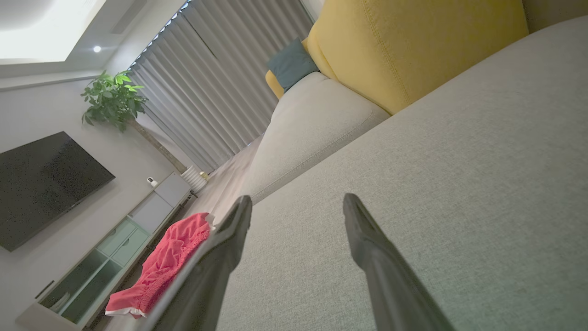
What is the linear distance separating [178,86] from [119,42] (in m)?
0.977

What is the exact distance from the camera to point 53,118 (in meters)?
2.433

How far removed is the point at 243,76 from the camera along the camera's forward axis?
11.688 feet

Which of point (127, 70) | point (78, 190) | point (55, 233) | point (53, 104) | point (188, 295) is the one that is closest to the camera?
point (188, 295)

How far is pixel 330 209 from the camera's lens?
306 mm

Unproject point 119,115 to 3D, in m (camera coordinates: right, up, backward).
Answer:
(-2.390, 0.929, -3.016)

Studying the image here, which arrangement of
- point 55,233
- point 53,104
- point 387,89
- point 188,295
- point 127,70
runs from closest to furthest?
point 188,295
point 387,89
point 55,233
point 53,104
point 127,70

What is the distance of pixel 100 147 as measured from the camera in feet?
9.105

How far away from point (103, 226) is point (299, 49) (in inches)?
114.09

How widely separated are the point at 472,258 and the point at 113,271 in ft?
8.716

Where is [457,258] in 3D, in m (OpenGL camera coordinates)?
(0.124, -0.057, -0.169)

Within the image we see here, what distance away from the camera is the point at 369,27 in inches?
18.88

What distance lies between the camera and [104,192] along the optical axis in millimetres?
2543

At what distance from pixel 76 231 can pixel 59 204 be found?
29.9cm

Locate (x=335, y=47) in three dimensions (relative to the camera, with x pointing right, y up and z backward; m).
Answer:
(0.164, 0.544, -0.896)

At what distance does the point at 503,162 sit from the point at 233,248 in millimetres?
246

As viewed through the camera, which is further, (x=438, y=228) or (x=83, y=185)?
(x=83, y=185)

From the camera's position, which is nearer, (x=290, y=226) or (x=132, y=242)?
(x=290, y=226)

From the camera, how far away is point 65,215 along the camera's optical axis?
210.4 cm

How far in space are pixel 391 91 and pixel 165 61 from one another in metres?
4.067

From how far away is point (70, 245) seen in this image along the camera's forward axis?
2029mm

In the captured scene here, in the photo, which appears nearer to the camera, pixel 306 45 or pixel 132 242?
pixel 132 242

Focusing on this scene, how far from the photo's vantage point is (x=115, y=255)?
201.8 cm
